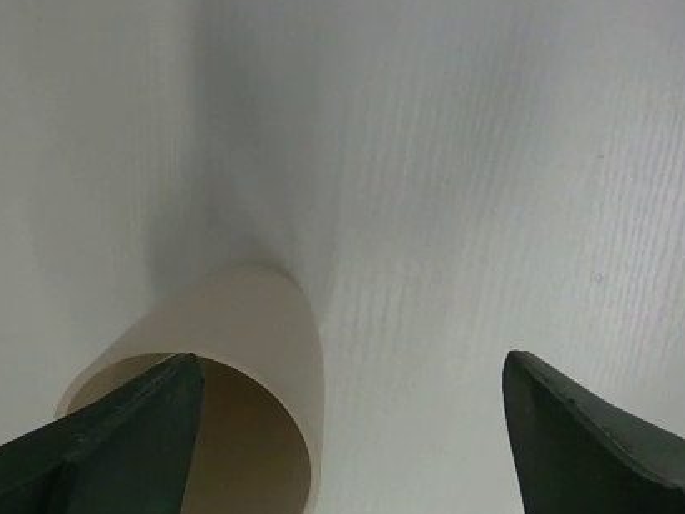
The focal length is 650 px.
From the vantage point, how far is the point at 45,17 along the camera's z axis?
249 millimetres

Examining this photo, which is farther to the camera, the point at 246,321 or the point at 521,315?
the point at 521,315

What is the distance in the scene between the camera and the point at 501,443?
295mm

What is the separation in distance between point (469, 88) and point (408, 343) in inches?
4.27

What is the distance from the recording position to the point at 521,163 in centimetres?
25.5

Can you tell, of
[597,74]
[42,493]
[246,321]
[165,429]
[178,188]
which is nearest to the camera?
[42,493]

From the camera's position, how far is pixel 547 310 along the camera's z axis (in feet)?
0.90

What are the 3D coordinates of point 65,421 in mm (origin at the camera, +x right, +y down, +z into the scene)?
(-43, 26, 101)

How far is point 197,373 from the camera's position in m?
0.14

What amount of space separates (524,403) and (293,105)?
0.16 m

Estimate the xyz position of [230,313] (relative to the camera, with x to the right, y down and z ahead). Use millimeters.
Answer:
(-35, 18, 200)

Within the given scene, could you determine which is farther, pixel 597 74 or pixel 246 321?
pixel 597 74

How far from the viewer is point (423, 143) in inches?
10.03

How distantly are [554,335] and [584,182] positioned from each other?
6.7 centimetres

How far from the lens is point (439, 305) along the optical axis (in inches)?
10.86

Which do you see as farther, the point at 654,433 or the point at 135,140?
the point at 135,140

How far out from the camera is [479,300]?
274mm

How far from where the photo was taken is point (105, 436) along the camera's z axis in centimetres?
9.4

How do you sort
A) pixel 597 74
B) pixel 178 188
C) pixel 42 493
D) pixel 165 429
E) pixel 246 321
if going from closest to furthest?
pixel 42 493 < pixel 165 429 < pixel 246 321 < pixel 597 74 < pixel 178 188

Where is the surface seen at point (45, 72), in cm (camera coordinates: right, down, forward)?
(-11.6, -7.2, 25.5)

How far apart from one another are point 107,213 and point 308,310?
3.67 inches

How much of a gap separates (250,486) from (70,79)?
169 mm

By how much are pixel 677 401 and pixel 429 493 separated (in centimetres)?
12.0
